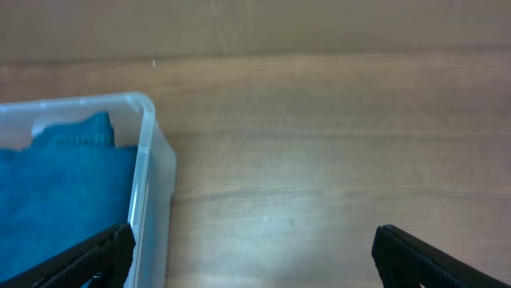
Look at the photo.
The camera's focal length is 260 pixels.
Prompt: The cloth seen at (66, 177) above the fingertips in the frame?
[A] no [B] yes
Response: B

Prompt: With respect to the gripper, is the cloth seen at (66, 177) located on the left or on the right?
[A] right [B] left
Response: B

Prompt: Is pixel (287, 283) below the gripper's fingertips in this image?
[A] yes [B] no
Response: A

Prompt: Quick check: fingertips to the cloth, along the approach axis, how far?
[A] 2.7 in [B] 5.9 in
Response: B

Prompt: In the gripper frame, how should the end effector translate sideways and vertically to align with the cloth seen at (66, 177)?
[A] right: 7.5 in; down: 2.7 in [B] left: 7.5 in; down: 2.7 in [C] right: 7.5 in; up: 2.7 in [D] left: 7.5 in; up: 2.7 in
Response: B

